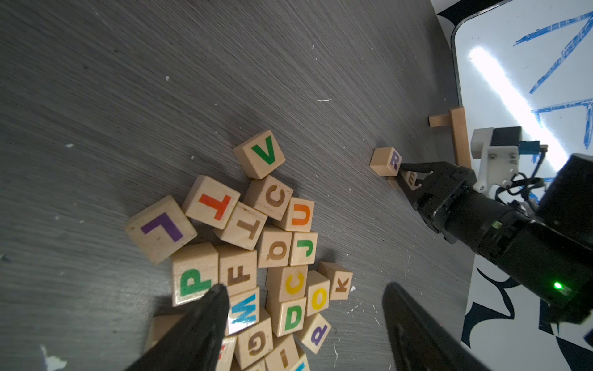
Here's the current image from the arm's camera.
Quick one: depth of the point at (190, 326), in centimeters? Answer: Approximately 7.3 centimeters
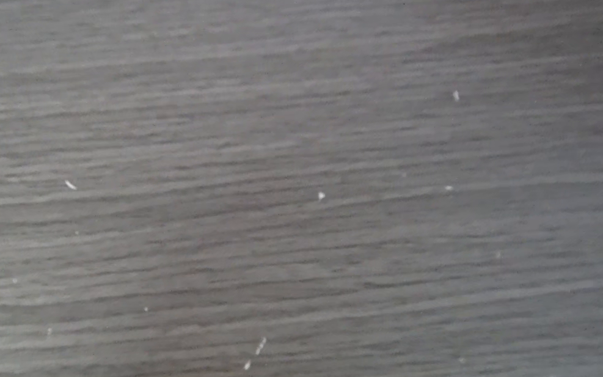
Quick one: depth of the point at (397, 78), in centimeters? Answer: Approximately 12.1 centimeters
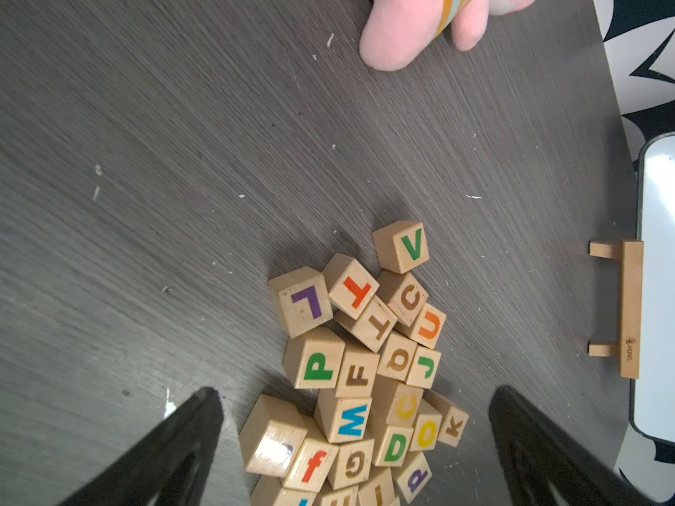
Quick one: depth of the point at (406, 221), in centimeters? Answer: Approximately 22.4 centimeters
